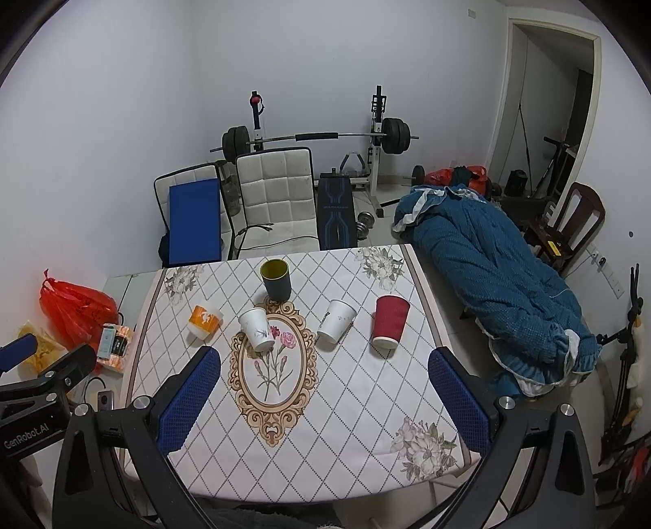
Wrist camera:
Operator: what is distance of the surface at (202, 432) to the camera
(Unit: mm) Tell me briefly.
Robot: Its depth is about 439 millimeters.
Operator: Need depth of the surface at (479, 252) from the camera. (Unit: mm) Tell me briefly.
Robot: Somewhere near 1323 millimeters.
Operator: depth check: the surface at (183, 396) vs the surface at (284, 134), which is farther
Tell me briefly.
Robot: I'd go with the surface at (284, 134).
Operator: Measured from the camera, is the surface at (323, 490) farther than the surface at (357, 372)?
Robot: no
Operator: The surface at (293, 169): less than 3000 millimeters from camera?
Robot: yes
